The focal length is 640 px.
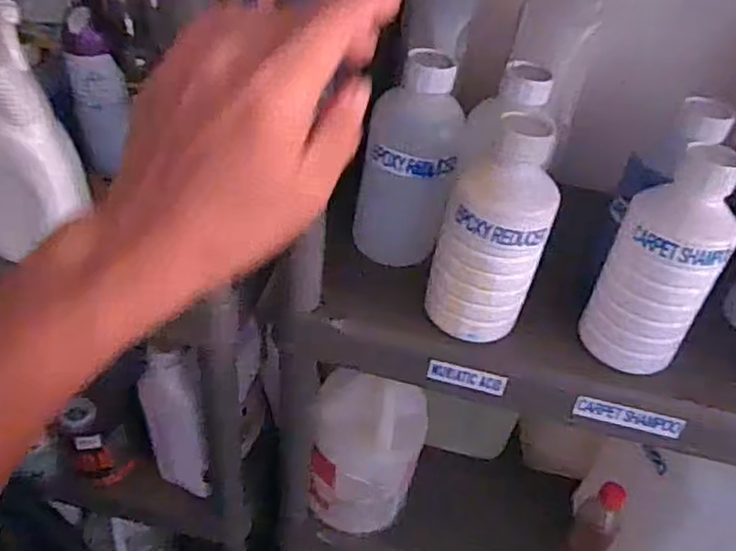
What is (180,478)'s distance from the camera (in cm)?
89.5

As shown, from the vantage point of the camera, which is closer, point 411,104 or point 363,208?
point 411,104

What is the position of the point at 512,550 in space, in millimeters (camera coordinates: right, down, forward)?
(269, 512, 1194)

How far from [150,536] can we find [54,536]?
16.7 centimetres

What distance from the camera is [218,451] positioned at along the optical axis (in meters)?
0.860

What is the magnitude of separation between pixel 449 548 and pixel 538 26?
92.0 centimetres

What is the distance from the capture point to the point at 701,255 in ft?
1.783

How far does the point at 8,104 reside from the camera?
55.9cm

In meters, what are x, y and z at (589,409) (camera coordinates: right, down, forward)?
(0.217, 0.132, 0.629)

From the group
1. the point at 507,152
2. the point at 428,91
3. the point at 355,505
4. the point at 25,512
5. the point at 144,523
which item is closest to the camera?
the point at 507,152

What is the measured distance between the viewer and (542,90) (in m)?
0.621

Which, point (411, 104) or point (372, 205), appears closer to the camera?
point (411, 104)

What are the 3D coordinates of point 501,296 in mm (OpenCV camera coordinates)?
(126, 19, 606)

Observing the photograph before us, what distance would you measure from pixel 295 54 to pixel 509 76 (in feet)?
1.485

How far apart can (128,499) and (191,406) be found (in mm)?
419

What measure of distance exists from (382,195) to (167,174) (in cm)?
50.0

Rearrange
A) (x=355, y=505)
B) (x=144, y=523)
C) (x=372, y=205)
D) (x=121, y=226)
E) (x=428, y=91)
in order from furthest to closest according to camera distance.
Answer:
(x=144, y=523), (x=355, y=505), (x=372, y=205), (x=428, y=91), (x=121, y=226)

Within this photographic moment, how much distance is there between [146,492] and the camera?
1.127 metres

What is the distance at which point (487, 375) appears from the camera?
640 mm

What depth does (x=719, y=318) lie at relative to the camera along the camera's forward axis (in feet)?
2.409

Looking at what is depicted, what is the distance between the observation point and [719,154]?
1.753 ft

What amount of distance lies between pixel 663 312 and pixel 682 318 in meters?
0.017

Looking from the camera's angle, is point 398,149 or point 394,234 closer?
point 398,149
